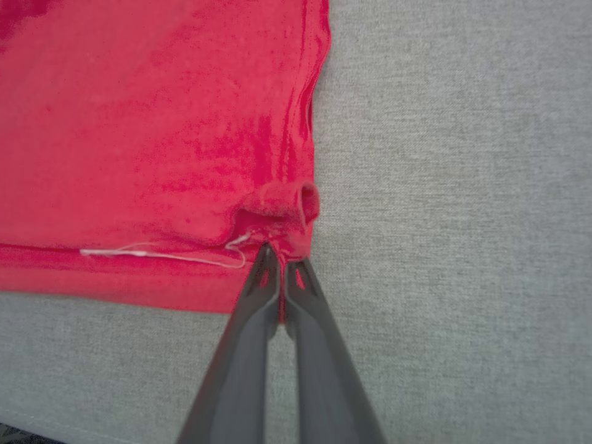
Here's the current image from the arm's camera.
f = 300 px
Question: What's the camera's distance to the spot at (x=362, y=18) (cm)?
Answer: about 16.7 cm

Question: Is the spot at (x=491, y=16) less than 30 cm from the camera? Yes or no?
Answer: yes

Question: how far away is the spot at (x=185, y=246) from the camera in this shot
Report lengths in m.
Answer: about 0.140 m

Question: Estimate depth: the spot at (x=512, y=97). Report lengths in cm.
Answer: about 14.5 cm

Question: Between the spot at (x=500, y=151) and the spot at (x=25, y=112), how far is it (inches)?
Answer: about 10.4 in

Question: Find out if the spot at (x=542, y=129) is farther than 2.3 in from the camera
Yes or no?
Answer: yes

